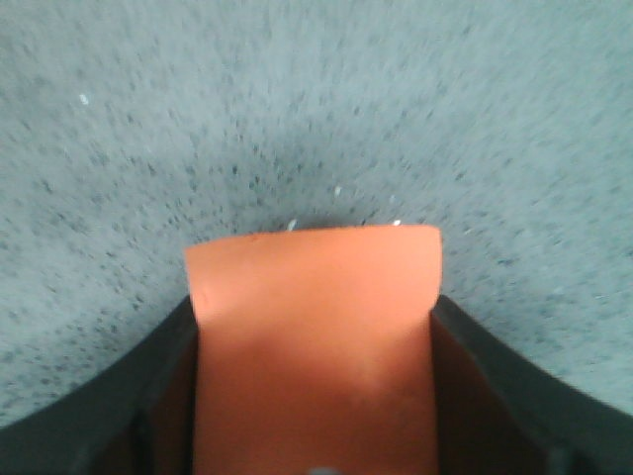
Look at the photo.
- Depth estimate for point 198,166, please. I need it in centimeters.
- ~19.3 centimeters
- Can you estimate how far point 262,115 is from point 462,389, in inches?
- ~5.7 inches
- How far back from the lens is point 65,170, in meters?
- ~0.185 meters
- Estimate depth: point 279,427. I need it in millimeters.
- ~99 millimeters
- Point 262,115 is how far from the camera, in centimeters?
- ~20.3 centimeters
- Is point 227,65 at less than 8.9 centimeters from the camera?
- no
